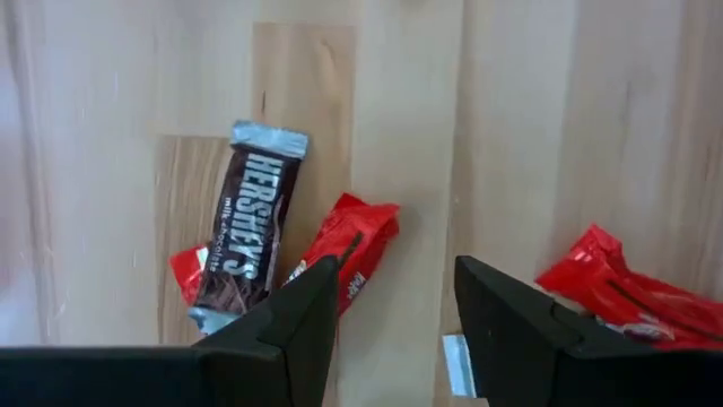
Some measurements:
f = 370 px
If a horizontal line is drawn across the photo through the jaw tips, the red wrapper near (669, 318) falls below it.
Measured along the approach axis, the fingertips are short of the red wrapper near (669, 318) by 30 millimeters.
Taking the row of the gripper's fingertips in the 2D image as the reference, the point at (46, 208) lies above it.
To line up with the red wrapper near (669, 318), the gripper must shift right.
